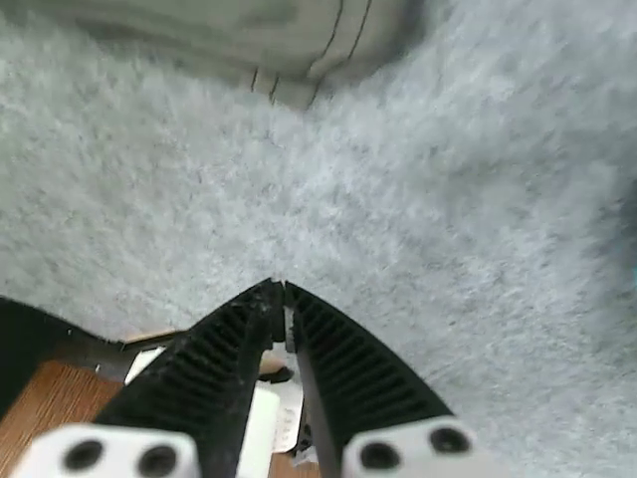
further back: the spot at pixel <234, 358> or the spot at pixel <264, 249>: spot at pixel <264, 249>
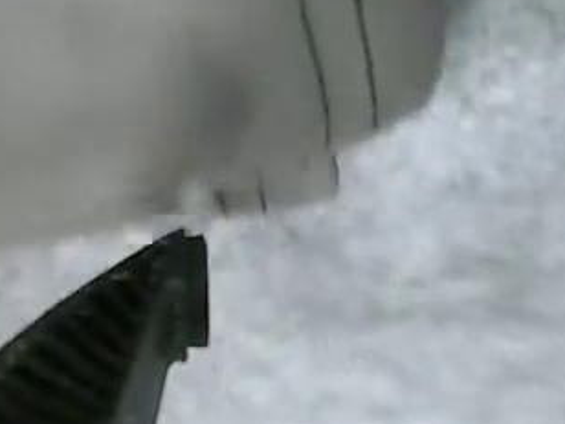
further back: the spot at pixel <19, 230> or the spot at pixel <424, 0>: spot at pixel <19, 230>
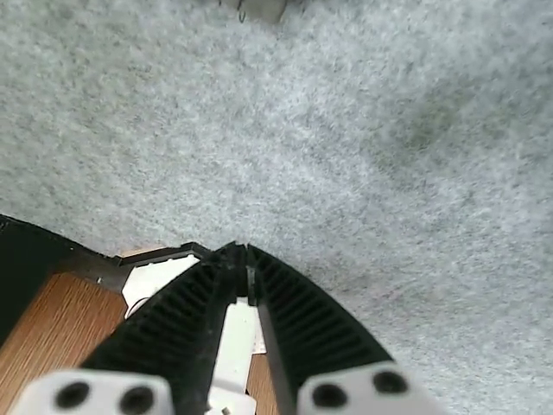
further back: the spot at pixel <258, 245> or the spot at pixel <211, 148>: spot at pixel <258, 245>
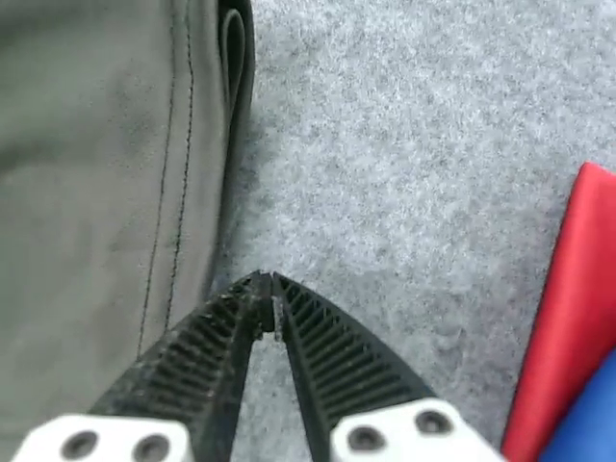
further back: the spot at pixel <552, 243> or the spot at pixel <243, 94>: spot at pixel <552, 243>
